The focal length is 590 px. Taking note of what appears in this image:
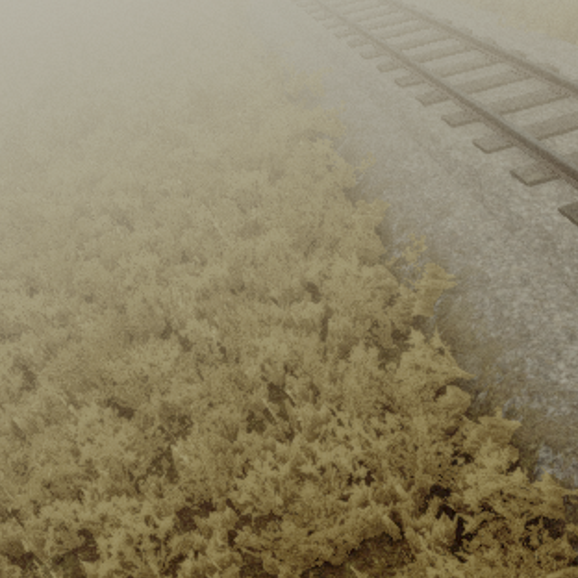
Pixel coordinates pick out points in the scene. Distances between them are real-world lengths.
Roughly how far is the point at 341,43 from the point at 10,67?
12307mm

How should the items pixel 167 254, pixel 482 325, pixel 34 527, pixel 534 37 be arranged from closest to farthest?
pixel 34 527 → pixel 482 325 → pixel 167 254 → pixel 534 37

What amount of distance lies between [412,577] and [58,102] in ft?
51.9

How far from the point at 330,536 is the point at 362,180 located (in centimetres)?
628

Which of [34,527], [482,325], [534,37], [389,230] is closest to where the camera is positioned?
[34,527]

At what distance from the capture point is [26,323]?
8.05 m

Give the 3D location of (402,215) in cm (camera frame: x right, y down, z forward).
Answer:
(156, -92, 796)

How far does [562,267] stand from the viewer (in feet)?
19.8

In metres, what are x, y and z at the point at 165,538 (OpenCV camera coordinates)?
(-1.06, 2.21, 5.10)

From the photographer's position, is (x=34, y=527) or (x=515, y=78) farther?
(x=515, y=78)

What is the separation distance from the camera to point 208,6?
25.7 m

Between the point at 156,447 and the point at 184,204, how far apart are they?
4778mm

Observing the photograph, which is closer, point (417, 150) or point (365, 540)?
point (365, 540)

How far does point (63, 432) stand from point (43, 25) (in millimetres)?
28132

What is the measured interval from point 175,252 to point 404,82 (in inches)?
225

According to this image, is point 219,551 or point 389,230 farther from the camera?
point 389,230

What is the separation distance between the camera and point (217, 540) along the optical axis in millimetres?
4677

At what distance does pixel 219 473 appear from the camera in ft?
16.8

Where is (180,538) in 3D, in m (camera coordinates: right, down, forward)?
(-0.86, 2.03, 4.69)

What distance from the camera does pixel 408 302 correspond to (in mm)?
6695

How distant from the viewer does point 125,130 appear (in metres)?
13.7

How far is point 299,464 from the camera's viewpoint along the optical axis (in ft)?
16.9

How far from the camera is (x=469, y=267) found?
6.55m
